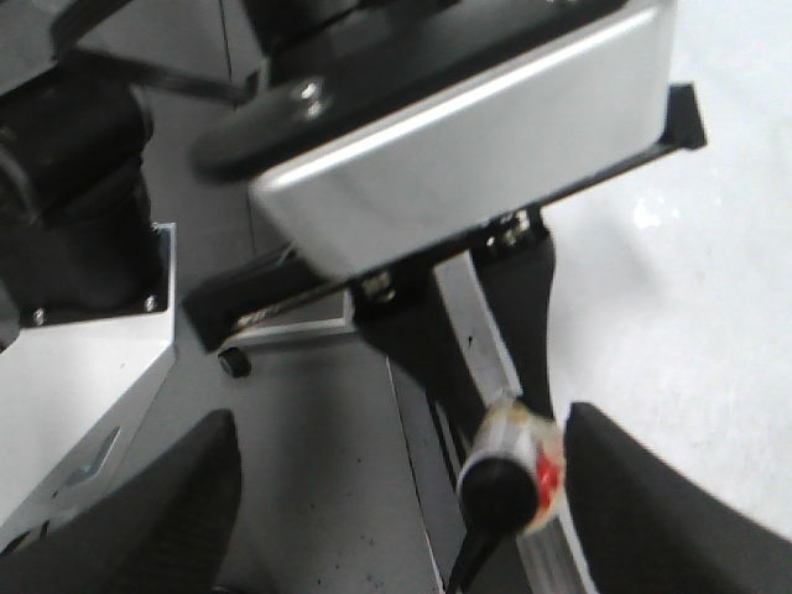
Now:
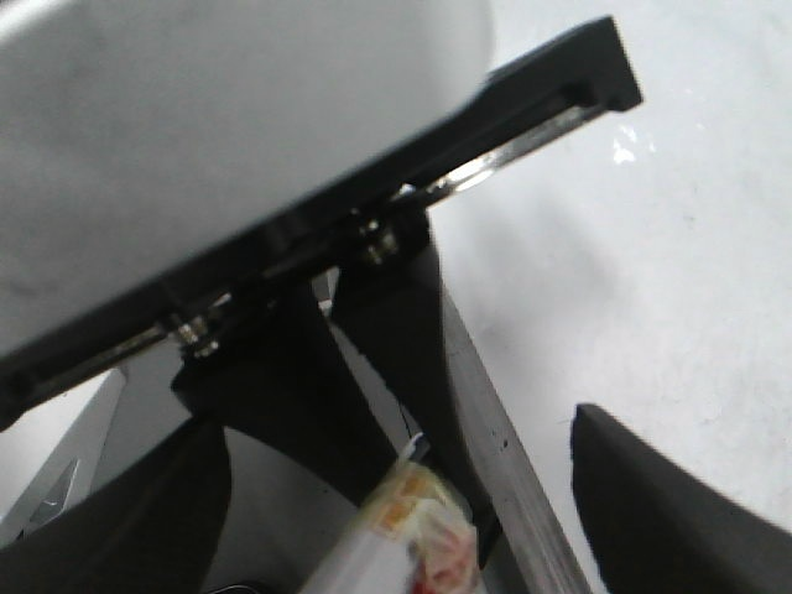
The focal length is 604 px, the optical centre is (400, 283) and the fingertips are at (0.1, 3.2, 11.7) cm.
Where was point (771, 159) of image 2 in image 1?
[772, 235]
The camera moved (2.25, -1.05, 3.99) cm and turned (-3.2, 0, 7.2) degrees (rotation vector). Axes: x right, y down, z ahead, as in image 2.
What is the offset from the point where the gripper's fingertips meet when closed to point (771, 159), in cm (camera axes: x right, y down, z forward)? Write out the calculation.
Match in image 1: (772, 235)
Lens distortion: small
Without the rotation = (772, 235) rotated by (3.2, 0, -7.2) degrees = (764, 154)
Disparity in x = 764 - 771 = -7 px, too small to triangulate
Depth ≈ 19.2 cm
Right of the camera ≈ 11.6 cm
Down from the camera ≈ -3.9 cm
From the fingertips = (right, down, depth) - fingertips = (11.6, -3.9, 19.2) - (0.1, 3.2, 11.7) = (11.5, -7.1, 7.5) cm
Would the fingertips close on that exact spot? no
